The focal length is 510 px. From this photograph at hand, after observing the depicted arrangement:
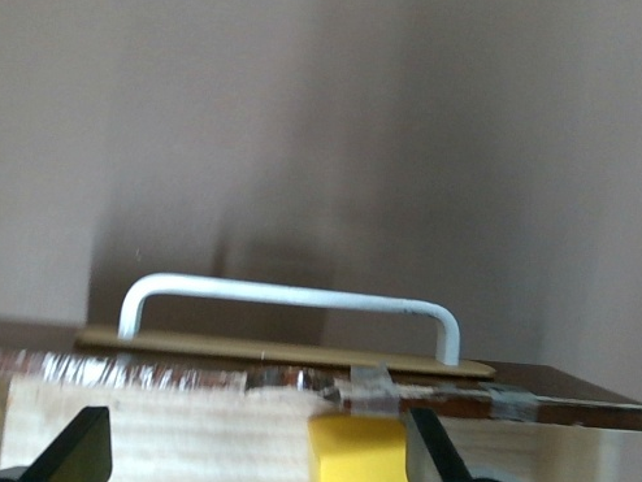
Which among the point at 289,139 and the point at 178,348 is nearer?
the point at 178,348

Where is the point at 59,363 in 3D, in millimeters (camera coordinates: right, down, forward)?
(-106, 50, 199)

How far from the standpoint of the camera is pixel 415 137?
1.285ft

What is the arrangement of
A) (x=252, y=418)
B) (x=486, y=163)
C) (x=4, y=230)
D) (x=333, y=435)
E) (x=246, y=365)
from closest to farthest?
(x=246, y=365) → (x=333, y=435) → (x=252, y=418) → (x=4, y=230) → (x=486, y=163)

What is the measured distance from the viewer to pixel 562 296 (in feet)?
1.37

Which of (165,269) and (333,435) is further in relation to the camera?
(165,269)

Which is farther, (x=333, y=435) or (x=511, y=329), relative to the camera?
(x=511, y=329)

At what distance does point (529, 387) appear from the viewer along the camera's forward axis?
0.24 m

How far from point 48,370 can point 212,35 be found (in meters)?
0.27

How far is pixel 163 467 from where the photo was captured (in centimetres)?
26.7

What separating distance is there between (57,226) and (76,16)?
0.15 metres

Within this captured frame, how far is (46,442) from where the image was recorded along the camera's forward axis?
0.837ft

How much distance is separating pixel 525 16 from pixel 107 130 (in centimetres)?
33.3

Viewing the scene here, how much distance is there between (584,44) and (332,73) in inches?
8.03

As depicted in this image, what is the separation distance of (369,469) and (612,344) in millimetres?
288

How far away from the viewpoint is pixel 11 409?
0.812 ft

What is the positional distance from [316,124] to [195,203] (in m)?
0.11

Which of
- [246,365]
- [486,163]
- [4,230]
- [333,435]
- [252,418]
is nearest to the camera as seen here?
[246,365]

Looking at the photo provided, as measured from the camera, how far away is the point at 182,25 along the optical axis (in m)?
0.36

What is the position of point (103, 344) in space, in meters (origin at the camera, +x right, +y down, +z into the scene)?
(-0.099, 0.047, 0.224)

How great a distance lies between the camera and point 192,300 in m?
0.38

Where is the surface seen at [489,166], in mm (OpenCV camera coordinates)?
(131, -58, 402)

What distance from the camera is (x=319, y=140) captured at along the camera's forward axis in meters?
0.38
